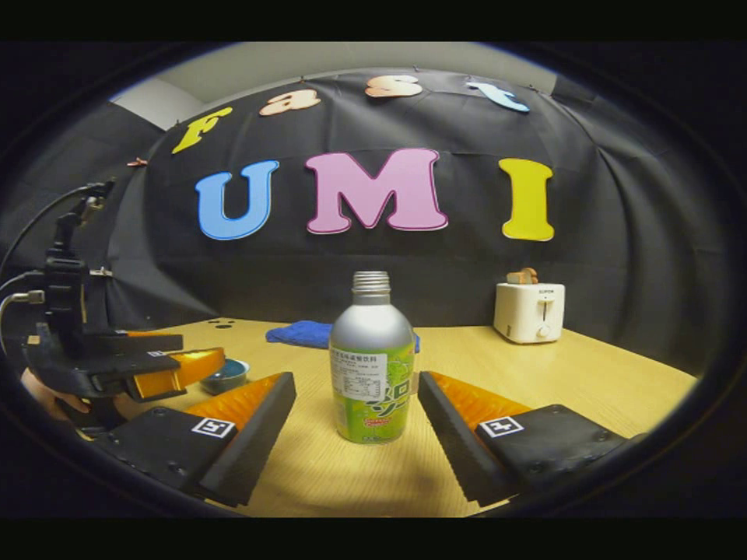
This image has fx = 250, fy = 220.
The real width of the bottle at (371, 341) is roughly 60 mm.
